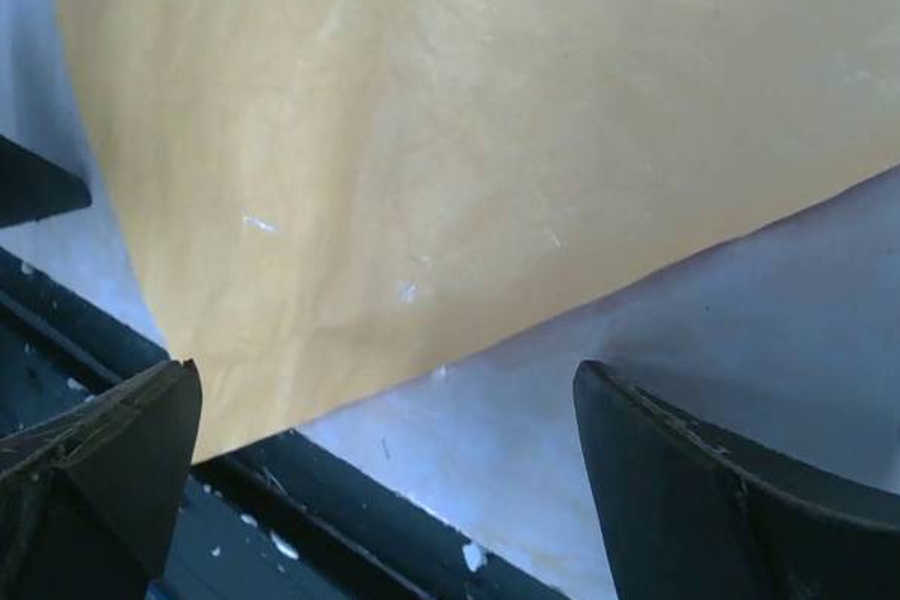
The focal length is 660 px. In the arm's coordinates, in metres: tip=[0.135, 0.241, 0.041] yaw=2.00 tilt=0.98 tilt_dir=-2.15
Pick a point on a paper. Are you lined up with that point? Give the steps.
Paper: pixel (440, 117)
Going straight down, the gripper lands at: (452, 354)
Gap right in the picture ~ -0.003 m
Gap up in the picture ~ 0.062 m
Picture right, in the arm's axes = (cos(yaw), sin(yaw)) = (cos(2.00), sin(2.00)) = (-0.416, 0.909)
Picture up, in the arm's axes = (-sin(yaw), cos(yaw)) = (-0.909, -0.416)
Move = gap right * picture right + gap up * picture up = -0.003 * (-0.416, 0.909) + 0.062 * (-0.909, -0.416) = (-0.055, -0.029) m
Goal = tip + move = (0.135, 0.241) + (-0.055, -0.029) = (0.080, 0.212) m
Distance to move = sqrt((-0.055)**2 + (-0.029)**2) = 0.062 m
Lined up (within 0.02 m)? 0.062 >= 0.02, so no
